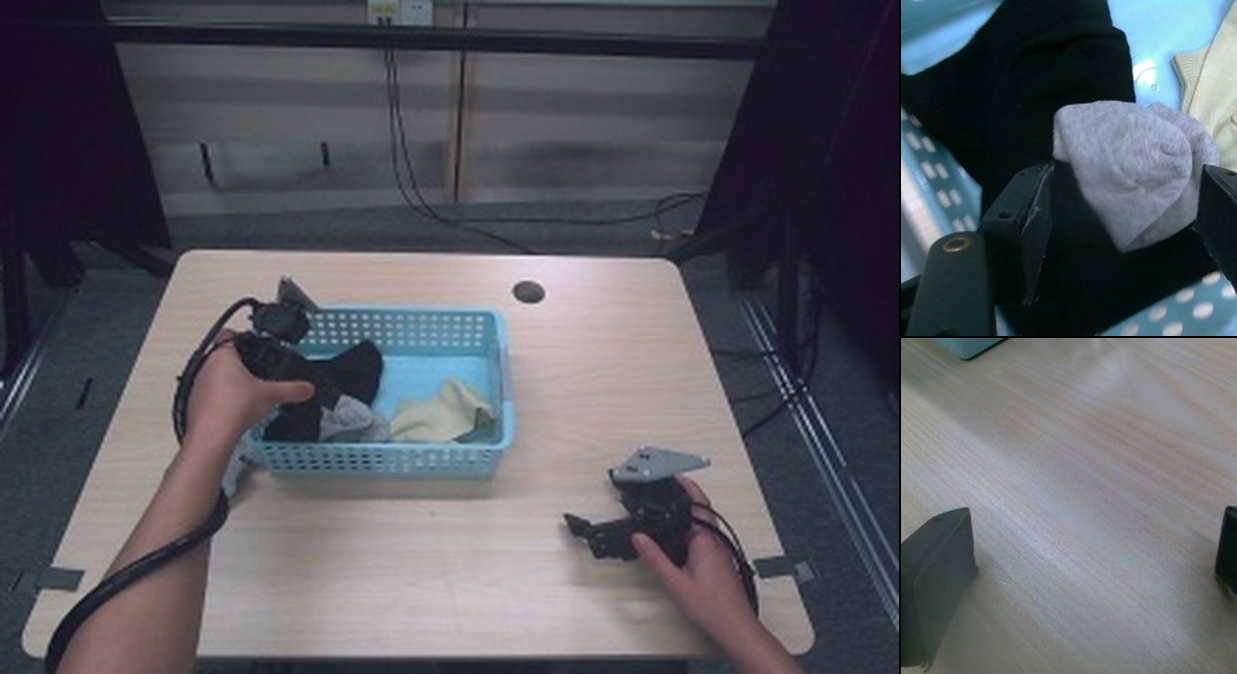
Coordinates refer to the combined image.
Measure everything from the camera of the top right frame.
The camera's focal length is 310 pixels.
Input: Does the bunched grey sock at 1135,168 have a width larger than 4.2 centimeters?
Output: yep
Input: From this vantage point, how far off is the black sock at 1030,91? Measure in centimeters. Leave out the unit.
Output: 16.8
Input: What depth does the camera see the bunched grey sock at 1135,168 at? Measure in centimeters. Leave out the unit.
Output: 15.2
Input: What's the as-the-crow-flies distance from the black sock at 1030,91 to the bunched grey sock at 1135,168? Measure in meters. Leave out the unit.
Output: 0.072
